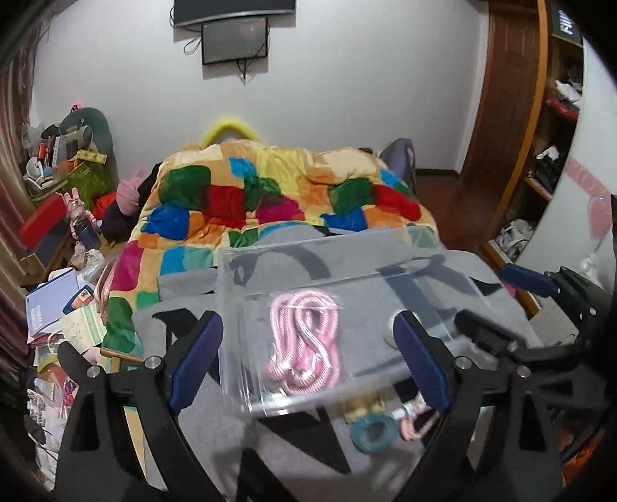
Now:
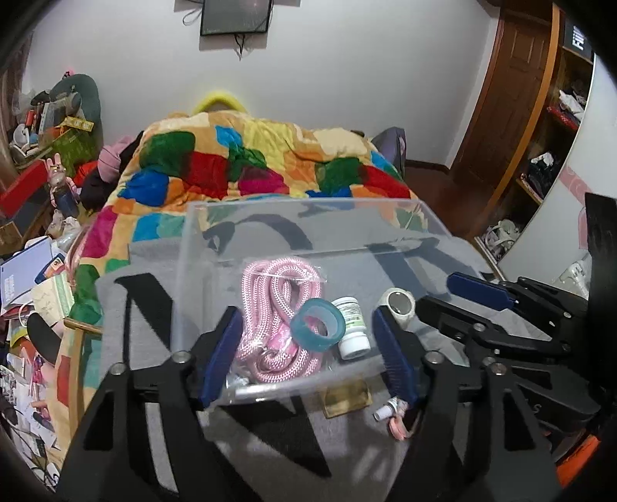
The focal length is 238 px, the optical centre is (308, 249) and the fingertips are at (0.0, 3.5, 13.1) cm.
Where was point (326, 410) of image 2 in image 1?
[345, 417]
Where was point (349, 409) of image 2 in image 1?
[365, 415]
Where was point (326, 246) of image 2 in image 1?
[343, 272]
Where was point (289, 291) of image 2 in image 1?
[311, 318]
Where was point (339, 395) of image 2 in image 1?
[356, 404]
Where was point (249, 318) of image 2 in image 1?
[278, 344]
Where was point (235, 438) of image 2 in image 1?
[269, 445]
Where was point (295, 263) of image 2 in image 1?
[314, 294]
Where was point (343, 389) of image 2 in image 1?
[359, 399]
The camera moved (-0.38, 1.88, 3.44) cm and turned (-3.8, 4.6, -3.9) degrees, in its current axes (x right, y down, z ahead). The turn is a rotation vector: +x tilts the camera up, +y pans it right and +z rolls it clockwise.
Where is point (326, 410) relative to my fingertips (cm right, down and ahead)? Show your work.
Same point in image 1: (345, 417)
Lens distortion: too large to triangulate
Depth by eye: about 14.9 cm
Right of the camera: about 1.3 cm
Down from the camera: about 12.1 cm
From the fingertips = (right, down, depth) - fingertips = (1.3, 12.1, 14.9) - (0.0, 3.5, 13.1) = (1.3, 8.6, 1.8) cm
Between the fingers? no
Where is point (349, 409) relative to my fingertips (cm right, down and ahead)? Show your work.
Same point in image 1: (365, 415)
Lens distortion: too large to triangulate
Depth by eye: about 15.1 cm
Right of the camera: about 3.1 cm
Down from the camera: about 12.3 cm
From the fingertips = (right, down, depth) - fingertips = (3.1, 12.3, 15.1) - (0.0, 3.5, 13.1) = (3.1, 8.8, 2.0) cm
Between the fingers? no
